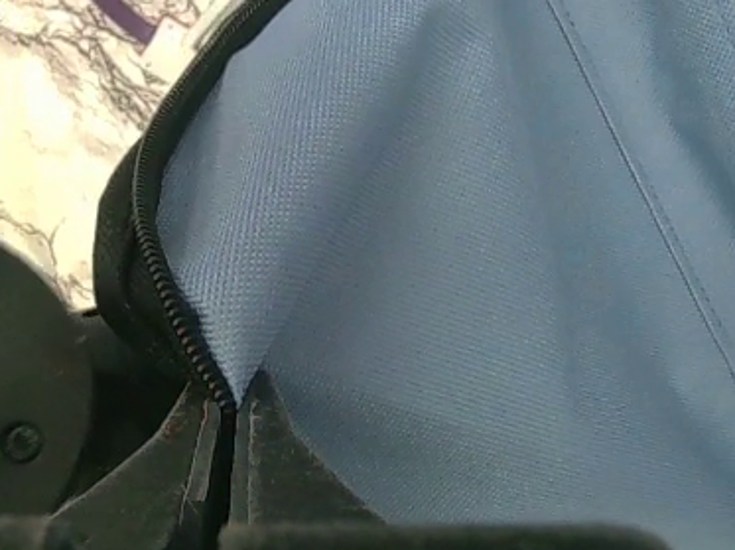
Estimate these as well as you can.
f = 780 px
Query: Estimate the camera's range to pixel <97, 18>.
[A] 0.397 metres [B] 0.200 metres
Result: [A]
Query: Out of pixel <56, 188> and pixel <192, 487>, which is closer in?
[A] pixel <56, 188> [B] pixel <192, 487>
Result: [B]
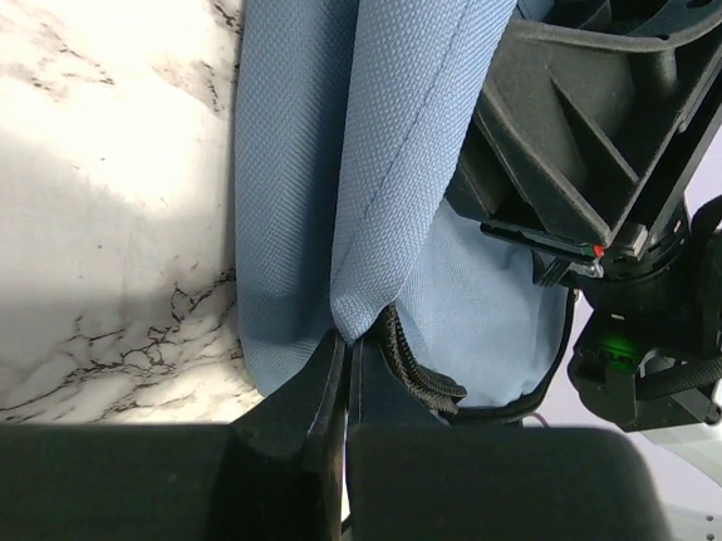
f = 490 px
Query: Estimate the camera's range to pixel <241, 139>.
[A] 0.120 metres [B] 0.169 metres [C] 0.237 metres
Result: [A]
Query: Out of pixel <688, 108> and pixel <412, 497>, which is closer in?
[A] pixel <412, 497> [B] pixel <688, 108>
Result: [A]
